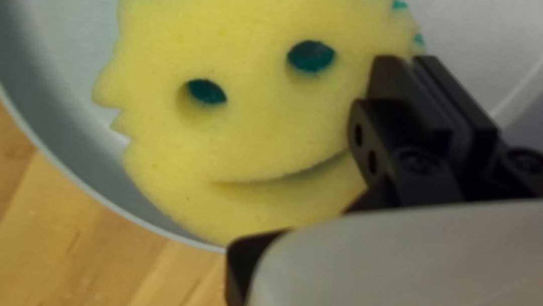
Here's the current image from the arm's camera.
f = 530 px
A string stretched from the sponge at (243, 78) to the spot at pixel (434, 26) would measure 101mm.
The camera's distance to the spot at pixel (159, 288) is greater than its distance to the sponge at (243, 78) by 104mm.
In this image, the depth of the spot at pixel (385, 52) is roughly 155mm.
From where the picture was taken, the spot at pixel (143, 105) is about 155mm away.
